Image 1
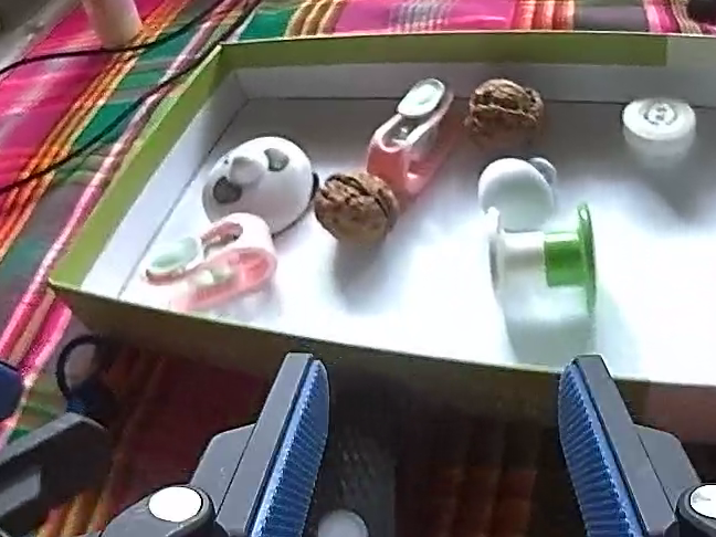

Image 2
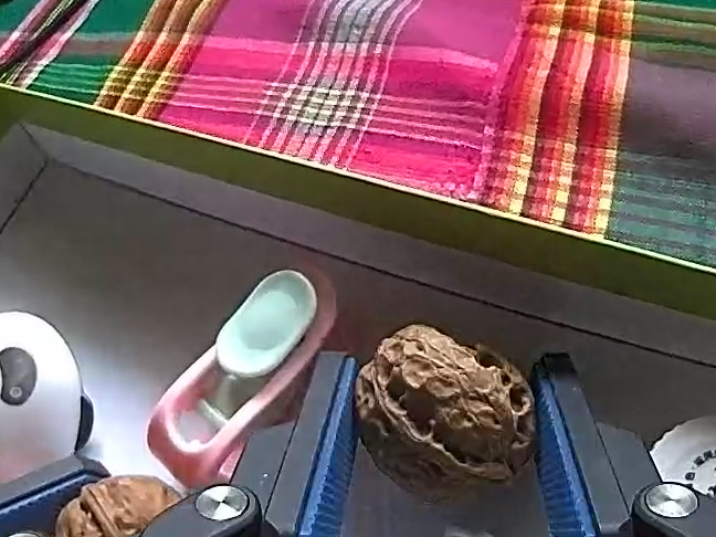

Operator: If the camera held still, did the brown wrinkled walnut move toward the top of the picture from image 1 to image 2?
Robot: No.
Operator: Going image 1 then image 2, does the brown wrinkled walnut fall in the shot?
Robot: Yes.
